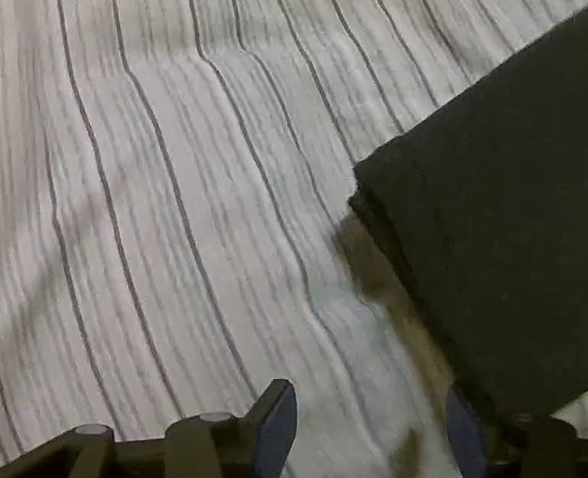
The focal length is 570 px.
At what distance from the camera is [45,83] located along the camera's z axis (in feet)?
0.686

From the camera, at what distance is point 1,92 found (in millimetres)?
206

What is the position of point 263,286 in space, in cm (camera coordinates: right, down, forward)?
(-1.0, 1.6, 19.2)

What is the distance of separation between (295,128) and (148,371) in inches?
4.08

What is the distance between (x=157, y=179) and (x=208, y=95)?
0.041 m

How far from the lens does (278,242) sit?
0.198 meters

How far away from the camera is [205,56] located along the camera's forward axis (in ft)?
0.727

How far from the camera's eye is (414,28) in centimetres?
24.4

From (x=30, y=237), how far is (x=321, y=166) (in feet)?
0.359

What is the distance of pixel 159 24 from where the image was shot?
0.741ft

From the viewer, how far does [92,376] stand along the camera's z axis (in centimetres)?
17.5

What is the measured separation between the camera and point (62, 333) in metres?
0.179

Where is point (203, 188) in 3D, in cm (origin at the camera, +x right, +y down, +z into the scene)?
(-3.2, -1.8, 20.0)

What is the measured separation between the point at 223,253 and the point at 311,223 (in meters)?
0.033

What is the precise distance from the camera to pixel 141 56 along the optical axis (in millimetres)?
218

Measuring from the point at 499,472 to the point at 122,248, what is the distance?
14.1 centimetres

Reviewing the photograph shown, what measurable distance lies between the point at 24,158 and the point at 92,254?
0.161ft

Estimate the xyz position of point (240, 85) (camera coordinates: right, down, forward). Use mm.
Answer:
(-22, -60, 219)
